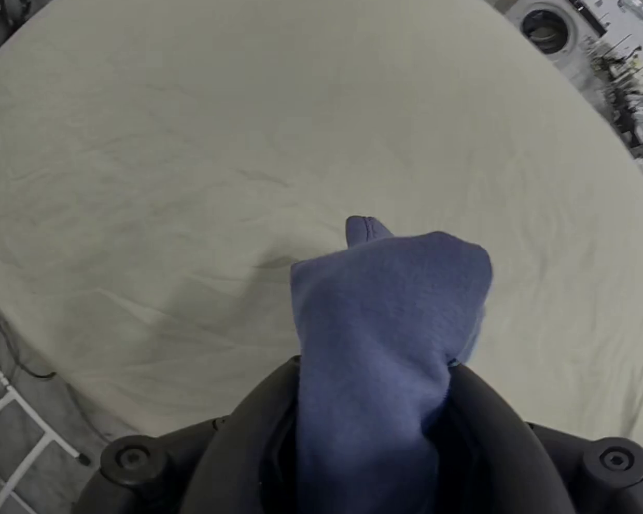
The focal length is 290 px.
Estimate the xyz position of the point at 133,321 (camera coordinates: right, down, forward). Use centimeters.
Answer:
(-13.9, 5.0, 19.0)

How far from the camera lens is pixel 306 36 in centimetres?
29.4

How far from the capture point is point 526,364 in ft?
0.90

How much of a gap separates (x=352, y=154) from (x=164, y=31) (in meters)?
0.26

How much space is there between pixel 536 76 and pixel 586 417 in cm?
78.4

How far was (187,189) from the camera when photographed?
218 millimetres

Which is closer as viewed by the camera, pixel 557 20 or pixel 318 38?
pixel 318 38

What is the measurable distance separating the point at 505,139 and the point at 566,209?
0.17 m

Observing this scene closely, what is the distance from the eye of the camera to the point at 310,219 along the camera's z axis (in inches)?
9.60

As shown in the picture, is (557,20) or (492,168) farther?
(557,20)

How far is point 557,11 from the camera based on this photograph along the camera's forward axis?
0.93 metres

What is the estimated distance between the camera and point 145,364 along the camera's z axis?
18.6cm

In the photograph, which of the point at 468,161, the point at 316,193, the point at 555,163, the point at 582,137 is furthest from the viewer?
the point at 582,137

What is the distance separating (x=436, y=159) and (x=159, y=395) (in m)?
0.35

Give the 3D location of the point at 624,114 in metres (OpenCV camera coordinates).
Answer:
(4.549, -2.071, 2.397)

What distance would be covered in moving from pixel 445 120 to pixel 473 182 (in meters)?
0.09

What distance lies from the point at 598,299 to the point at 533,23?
6.611 ft

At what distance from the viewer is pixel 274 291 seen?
0.22 metres

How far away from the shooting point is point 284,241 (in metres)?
0.23

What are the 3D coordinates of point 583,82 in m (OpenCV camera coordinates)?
(3.936, -2.619, 2.665)

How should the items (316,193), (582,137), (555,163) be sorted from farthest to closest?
1. (582,137)
2. (555,163)
3. (316,193)

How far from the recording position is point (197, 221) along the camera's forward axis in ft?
0.71

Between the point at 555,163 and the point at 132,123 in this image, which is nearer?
the point at 132,123
